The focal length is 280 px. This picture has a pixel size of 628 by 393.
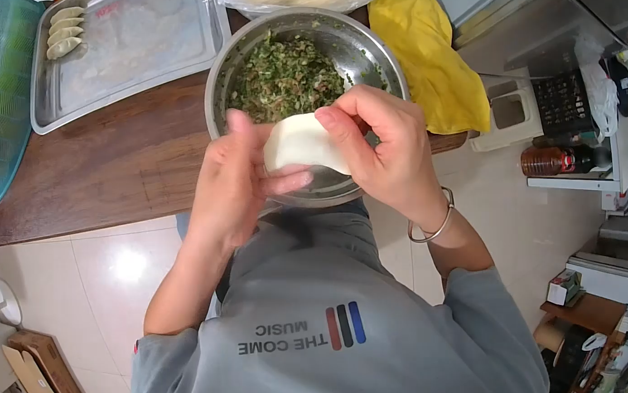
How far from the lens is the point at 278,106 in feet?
1.040

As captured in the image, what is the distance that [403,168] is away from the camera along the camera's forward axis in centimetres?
19.1

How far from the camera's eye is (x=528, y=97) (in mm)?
818

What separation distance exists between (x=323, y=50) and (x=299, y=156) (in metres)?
0.206

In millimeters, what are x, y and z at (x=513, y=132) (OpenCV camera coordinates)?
(879, -248, 960)

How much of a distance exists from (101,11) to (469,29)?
693 millimetres

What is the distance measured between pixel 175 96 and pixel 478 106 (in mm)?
451

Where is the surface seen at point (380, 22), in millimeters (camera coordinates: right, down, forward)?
(104, -253, 346)

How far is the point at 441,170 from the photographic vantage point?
49.44 inches

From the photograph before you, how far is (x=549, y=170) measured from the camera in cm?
115.9

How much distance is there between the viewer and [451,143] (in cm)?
40.2

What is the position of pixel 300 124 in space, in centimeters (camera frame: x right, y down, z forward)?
(-1.0, -5.5, 20.7)

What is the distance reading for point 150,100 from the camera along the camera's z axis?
1.047ft

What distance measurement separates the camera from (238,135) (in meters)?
0.190

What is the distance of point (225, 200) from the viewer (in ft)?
0.684

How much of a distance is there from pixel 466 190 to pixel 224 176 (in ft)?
4.496

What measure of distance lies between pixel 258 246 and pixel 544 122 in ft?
3.529

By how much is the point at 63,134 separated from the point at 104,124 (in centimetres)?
8.6
